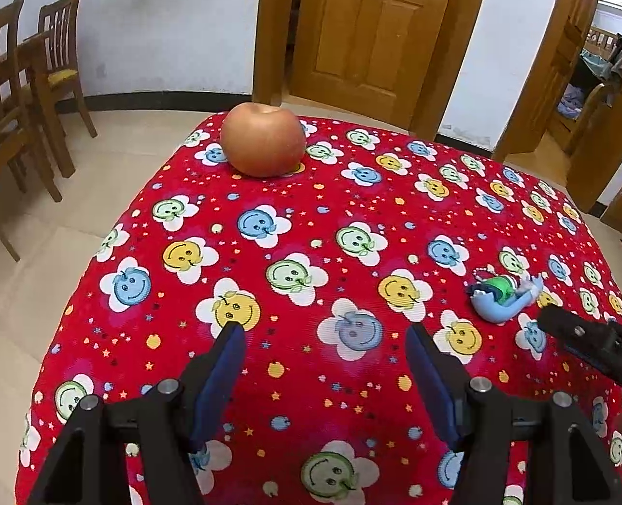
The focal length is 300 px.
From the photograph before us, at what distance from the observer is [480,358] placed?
0.16 metres

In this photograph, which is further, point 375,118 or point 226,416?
point 375,118

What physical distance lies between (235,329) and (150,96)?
1.89 metres

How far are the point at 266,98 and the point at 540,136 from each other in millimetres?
2078

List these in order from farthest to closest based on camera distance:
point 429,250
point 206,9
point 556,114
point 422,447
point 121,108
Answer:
point 556,114 → point 121,108 → point 206,9 → point 429,250 → point 422,447

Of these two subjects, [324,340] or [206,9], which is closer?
[324,340]

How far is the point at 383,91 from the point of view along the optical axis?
1.45 metres

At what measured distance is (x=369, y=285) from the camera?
192mm

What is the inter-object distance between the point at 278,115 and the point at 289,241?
11.0cm

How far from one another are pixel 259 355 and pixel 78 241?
1116 mm

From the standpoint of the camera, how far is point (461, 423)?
62 mm

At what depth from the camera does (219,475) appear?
0.356 ft

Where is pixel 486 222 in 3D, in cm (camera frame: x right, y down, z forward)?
(16.9, -2.9, 25.0)

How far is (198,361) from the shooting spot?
87 millimetres

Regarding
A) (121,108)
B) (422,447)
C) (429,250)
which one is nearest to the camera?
(422,447)

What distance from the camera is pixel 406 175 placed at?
0.28 meters

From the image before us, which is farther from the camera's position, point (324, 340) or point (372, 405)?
point (324, 340)

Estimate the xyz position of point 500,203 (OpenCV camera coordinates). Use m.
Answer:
(0.209, -0.055, 0.278)

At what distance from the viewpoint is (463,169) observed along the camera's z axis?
0.31 meters

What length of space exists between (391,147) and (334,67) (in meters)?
1.49

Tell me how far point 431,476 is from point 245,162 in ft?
0.85

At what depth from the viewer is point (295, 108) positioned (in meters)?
1.58

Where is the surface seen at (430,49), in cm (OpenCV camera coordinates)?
(59.3, -103.7, 116.5)
